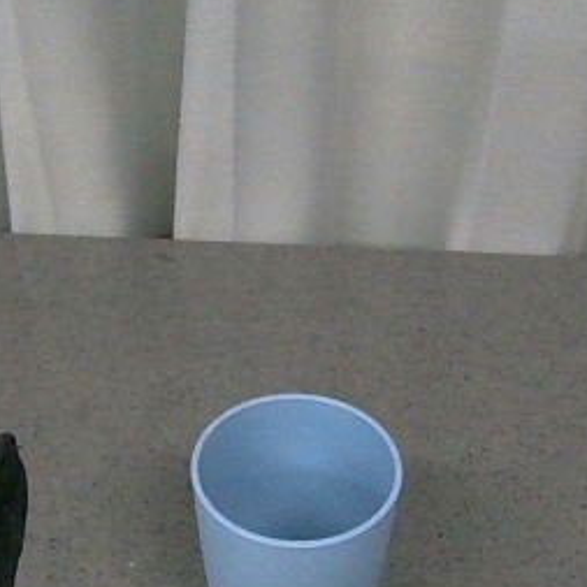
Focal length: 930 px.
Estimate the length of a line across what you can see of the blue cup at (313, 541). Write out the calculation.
Real span ≈ 6.7 cm
Endpoints: (200, 541), (386, 541)
Apparent span = 386 - 200 = 186 px
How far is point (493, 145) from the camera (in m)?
0.635
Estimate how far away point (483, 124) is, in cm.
63.2
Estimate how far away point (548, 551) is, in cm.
44.3
